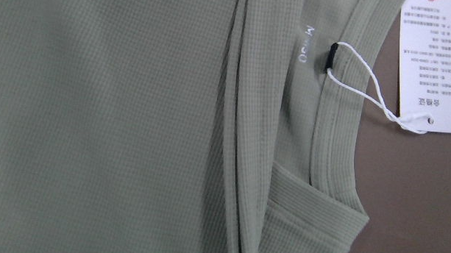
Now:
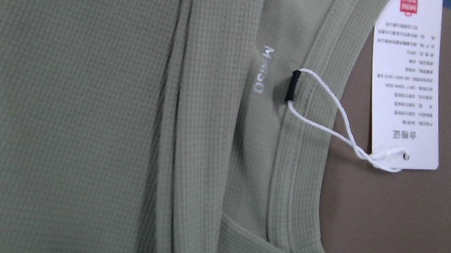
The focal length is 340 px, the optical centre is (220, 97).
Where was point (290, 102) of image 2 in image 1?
[329, 70]
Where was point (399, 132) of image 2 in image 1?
[424, 99]
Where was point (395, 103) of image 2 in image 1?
[420, 75]
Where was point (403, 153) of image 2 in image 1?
[428, 117]
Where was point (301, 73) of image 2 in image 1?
[338, 46]
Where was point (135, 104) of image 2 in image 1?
[203, 70]
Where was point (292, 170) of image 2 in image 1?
[331, 128]
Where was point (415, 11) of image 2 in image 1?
out of view
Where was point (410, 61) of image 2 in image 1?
[433, 39]
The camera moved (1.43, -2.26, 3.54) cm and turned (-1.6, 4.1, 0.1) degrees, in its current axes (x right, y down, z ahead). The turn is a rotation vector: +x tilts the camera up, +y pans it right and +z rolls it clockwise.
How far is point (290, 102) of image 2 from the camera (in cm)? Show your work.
In image 1: (329, 70)
Lens distortion: small
Corrected for the turn = (329, 70) rotated by (1.6, -4.1, -0.1) degrees = (303, 61)
Disparity in y = 61 − 102 = -41 px
Pixels from centre = 61 − 97 = -36 px
Depth = (focal length × move down − pixels from centre × move ahead) ÷ disparity = (340 × (-2.26) − (-36) × 3.54) ÷ (-41) = (-768.4 − (-127.44)) ÷ (-41) = -640.96 ÷ (-41) = 15.6 cm
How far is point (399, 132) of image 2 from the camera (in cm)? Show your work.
In image 1: (424, 99)
Lens distortion: small
Corrected for the turn = (424, 99) rotated by (1.6, -4.1, -0.1) degrees = (392, 89)
Disparity in y = 89 − 132 = -43 px
Pixels from centre = 89 − 97 = -8 px
Depth = (focal length × move down − pixels from centre × move ahead) ÷ disparity = (340 × (-2.26) − (-8) × 3.54) ÷ (-43) = (-768.4 − (-28.32)) ÷ (-43) = -740.08 ÷ (-43) = 17.2 cm
